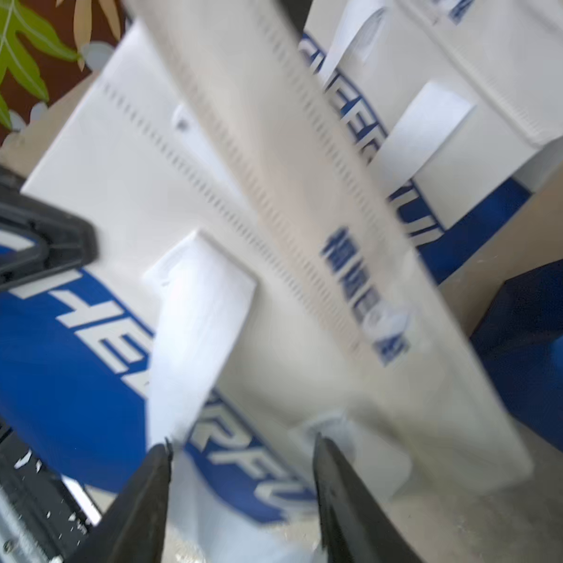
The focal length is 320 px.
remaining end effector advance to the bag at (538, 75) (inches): 3.6
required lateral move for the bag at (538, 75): right
